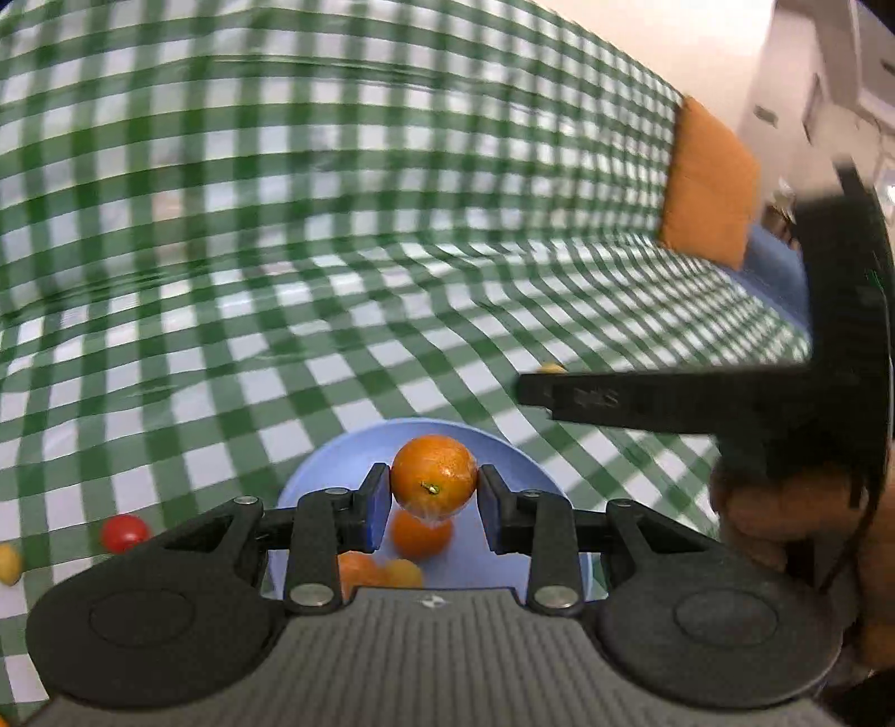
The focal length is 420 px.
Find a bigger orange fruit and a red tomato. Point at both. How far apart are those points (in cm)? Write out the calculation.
Bigger orange fruit: at (433, 470), depth ≈ 13.4 cm
Red tomato: at (122, 531), depth ≈ 18.5 cm
Offset in the image plane ≈ 20.2 cm
Depth offset = 18.5 - 13.4 = 5.1 cm
Straight-line distance = √(offset in the image plane² + depth offset²) = √(20.2² + 5.1²) = 20.8 cm
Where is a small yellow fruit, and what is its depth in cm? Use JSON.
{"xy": [402, 574], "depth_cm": 21.8}
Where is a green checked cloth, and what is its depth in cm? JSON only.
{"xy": [281, 225], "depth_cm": 44.6}
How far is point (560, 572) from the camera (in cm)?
6.5
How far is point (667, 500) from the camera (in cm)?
32.3
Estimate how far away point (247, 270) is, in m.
0.43
